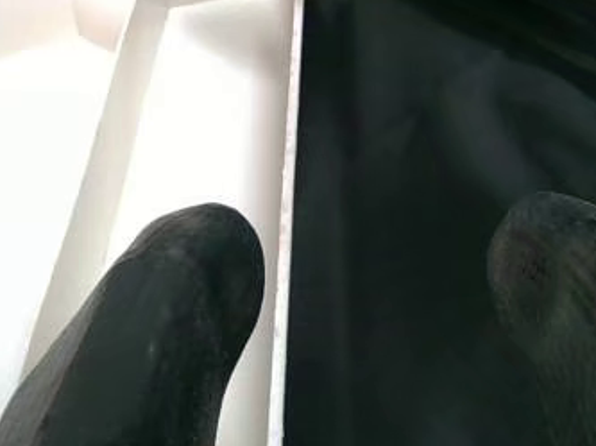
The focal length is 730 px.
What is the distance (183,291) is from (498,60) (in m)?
0.197

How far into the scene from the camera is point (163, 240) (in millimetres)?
85

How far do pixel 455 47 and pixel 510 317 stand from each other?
169mm

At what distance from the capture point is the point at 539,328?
0.088m

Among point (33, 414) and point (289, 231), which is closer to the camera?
point (33, 414)

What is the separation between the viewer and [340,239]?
0.195 meters

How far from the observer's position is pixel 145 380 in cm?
6.5

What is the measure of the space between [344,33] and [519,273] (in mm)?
180

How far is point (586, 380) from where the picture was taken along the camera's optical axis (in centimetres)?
7.4

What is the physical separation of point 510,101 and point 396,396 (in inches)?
4.43

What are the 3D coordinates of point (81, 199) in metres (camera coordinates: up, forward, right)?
(0.006, 0.175, -0.052)

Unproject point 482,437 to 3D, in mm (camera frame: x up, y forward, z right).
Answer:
(-45, 155, 39)

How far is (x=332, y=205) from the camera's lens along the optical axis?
0.665 ft

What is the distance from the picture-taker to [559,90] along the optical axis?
0.768 ft

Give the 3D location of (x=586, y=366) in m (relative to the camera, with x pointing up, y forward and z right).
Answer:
(-0.015, 0.074, 0.029)

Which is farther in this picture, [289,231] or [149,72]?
[149,72]

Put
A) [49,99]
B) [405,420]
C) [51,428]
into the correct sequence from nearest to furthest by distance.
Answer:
[51,428], [405,420], [49,99]

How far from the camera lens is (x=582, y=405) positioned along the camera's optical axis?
75 millimetres

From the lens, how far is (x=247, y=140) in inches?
8.40

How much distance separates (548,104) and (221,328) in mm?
178

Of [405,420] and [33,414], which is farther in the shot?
[405,420]

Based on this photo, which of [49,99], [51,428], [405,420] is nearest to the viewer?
[51,428]
